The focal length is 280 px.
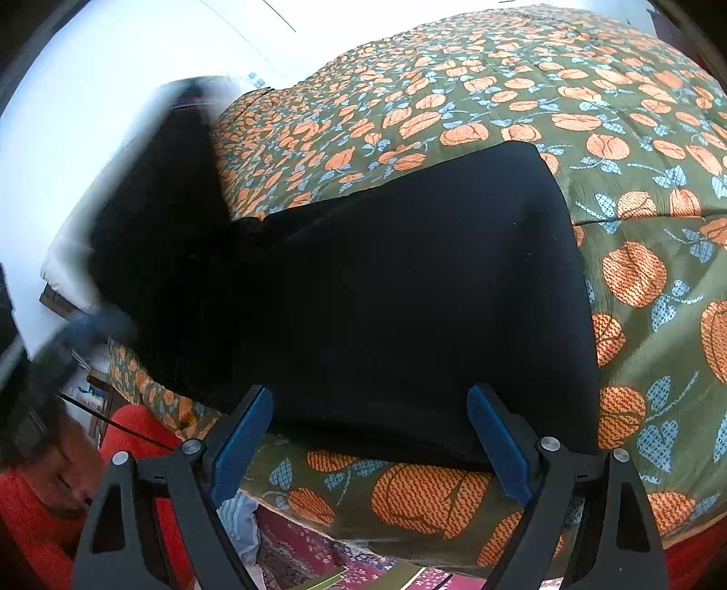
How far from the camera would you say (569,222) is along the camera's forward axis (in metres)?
0.11

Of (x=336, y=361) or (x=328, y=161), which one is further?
(x=328, y=161)

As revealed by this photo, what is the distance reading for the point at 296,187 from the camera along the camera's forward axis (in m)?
0.31

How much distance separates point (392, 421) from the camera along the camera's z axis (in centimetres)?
11.7

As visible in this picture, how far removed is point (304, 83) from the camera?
3.267 ft

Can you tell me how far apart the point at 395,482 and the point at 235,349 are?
0.15 meters

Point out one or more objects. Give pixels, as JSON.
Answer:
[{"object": "patterned rug", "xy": [318, 554]}]

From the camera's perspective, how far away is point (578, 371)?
8.6 centimetres

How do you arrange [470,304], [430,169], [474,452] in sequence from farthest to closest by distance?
1. [430,169]
2. [470,304]
3. [474,452]

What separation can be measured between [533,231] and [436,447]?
11.1cm

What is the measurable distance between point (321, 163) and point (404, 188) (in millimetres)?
192

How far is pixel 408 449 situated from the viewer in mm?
110

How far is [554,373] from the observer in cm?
9.1

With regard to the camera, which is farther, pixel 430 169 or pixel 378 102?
pixel 378 102

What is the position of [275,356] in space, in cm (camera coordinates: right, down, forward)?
(-6.3, 2.8, 17.1)

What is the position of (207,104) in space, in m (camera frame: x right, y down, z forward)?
(-0.807, -1.016, 0.889)

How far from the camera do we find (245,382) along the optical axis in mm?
175

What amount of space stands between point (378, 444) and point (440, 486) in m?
0.04
